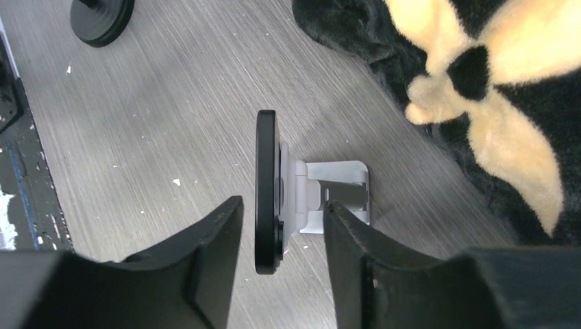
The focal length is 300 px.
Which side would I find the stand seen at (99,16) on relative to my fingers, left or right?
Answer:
Should be left.
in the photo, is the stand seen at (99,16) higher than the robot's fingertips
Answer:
Yes.
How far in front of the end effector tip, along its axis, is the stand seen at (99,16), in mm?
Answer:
Still 348 millimeters.
